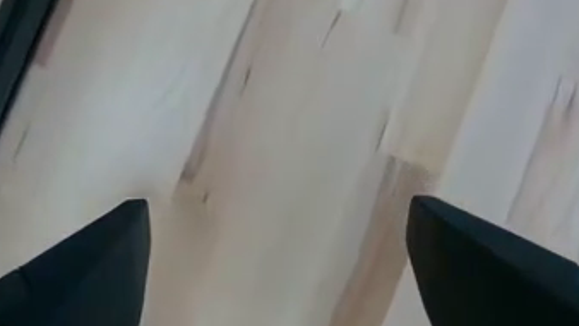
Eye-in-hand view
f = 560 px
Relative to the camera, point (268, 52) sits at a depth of 301 millimetres.
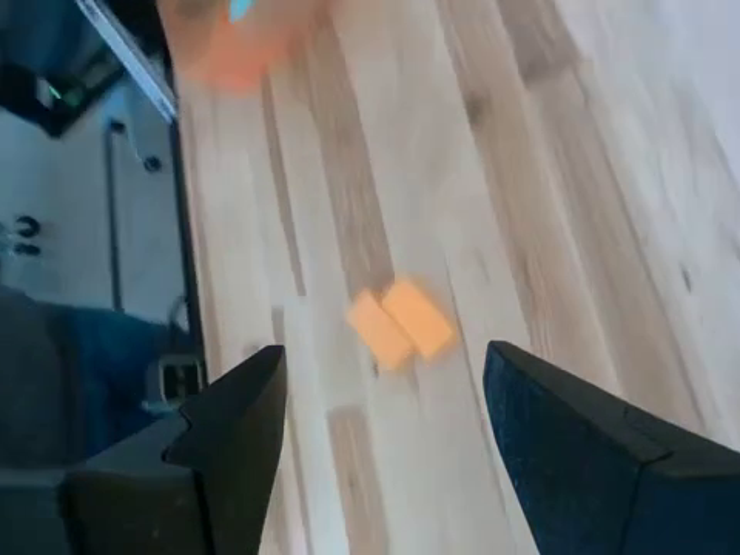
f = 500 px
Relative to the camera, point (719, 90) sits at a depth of 299 millimetres.
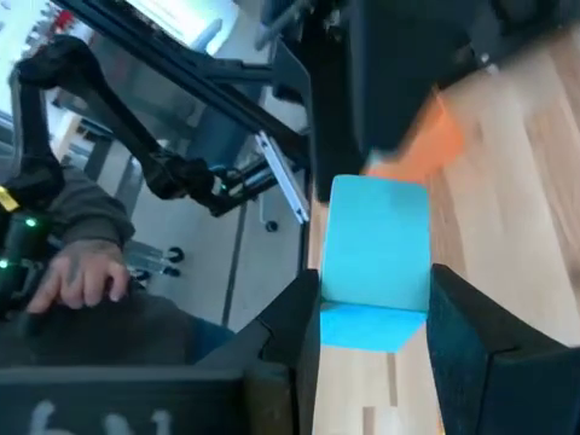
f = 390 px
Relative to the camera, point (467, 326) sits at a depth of 69 millimetres.
